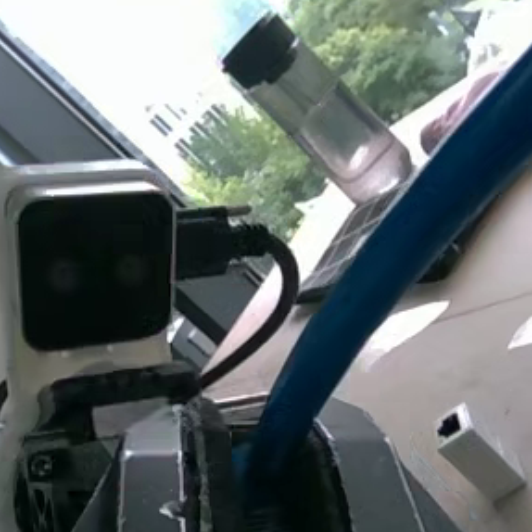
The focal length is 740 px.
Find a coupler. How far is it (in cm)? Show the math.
Position in the image: (482, 451)
Edge pixels: (442, 417), (512, 493)
Apparent size = sqrt((512 - 442)^2 + (493 - 417)^2) = 103 px
Physical size: about 4.2 cm
Depth = focal length * physical size / apparent size = 740 * 4.2 / 103 = 30.2 cm
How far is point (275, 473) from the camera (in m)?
0.082
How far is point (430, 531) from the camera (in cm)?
6.9
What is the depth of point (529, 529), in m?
0.277
